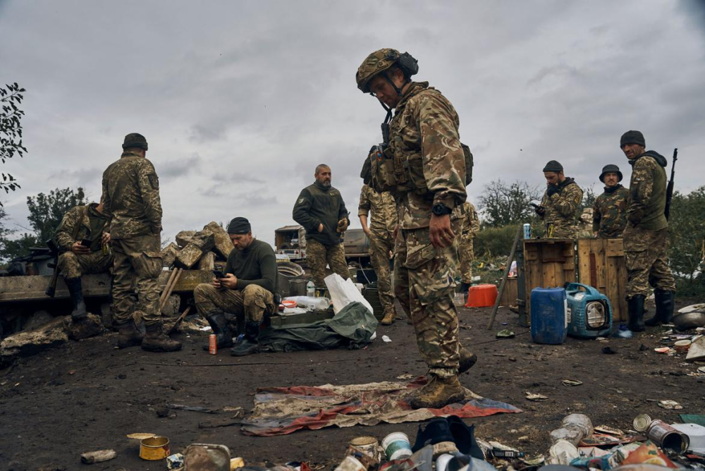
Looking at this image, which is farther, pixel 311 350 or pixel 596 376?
pixel 311 350

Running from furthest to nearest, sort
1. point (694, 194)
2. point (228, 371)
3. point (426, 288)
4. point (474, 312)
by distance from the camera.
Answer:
point (694, 194)
point (474, 312)
point (228, 371)
point (426, 288)

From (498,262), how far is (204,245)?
11.7 m

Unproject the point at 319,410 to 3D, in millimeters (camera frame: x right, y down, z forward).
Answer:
(-233, 1244, 3592)

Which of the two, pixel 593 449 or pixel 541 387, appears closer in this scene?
pixel 593 449

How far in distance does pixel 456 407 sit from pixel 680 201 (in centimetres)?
1122

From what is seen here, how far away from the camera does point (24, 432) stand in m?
3.29

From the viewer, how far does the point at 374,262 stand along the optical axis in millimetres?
8062

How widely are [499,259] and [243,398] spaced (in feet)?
48.9

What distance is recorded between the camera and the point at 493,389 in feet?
13.4

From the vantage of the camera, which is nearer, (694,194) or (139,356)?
(139,356)

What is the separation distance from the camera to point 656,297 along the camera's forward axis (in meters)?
6.66

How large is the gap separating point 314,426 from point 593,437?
1656 mm

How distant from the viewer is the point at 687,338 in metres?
5.54

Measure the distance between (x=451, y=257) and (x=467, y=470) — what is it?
1.81m

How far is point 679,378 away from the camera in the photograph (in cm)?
428

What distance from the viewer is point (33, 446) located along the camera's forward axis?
3.03m

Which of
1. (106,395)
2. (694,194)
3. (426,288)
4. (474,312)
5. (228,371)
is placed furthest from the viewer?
(694,194)

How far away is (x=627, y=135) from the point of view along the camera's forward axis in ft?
21.6

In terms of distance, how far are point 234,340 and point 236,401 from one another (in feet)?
8.28

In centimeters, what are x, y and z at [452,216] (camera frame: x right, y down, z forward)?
(74, -14, 371)

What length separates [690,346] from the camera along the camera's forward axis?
499 cm

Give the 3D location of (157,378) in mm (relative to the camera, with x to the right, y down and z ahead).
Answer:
(-1849, 1361, 4797)
